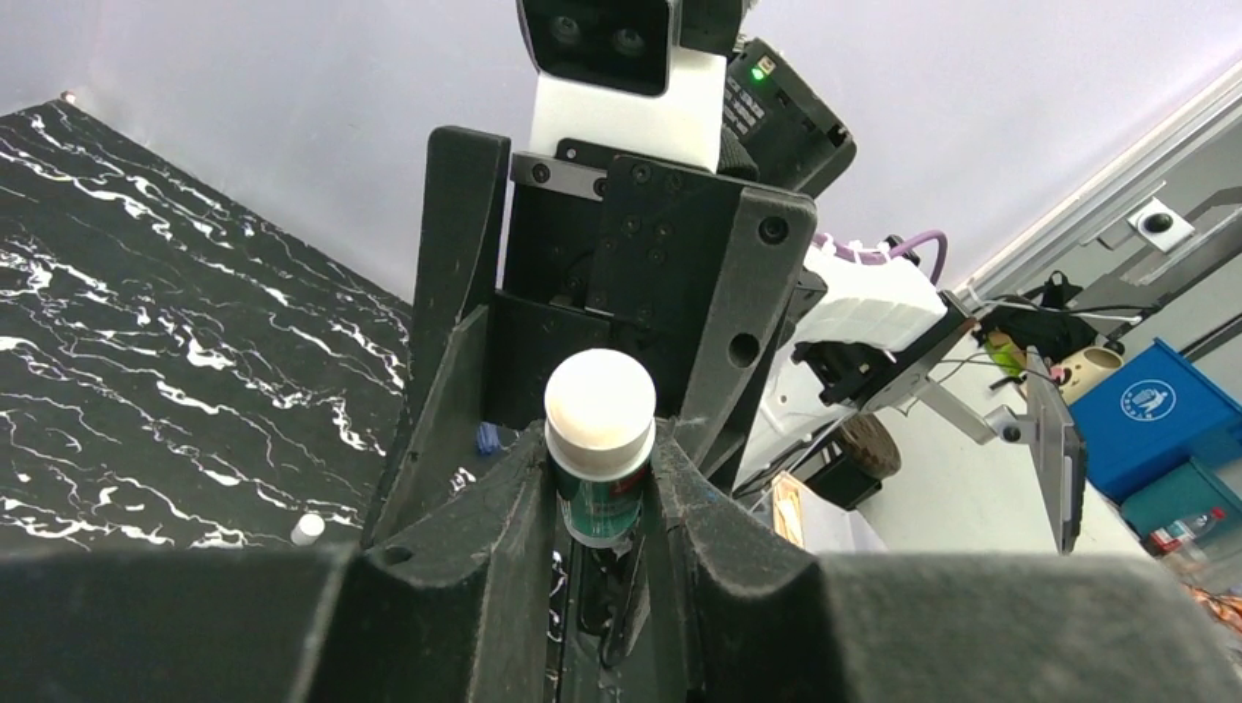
Input: What's the minimum gripper opening that fits around the small white cap at pixel (x=601, y=388)? Use millimeters. Just the number.
Output: 17
Input: What's the distance from my viewpoint to the small white cap at pixel (x=601, y=388)? Use millimeters. Just the number.
Output: 102
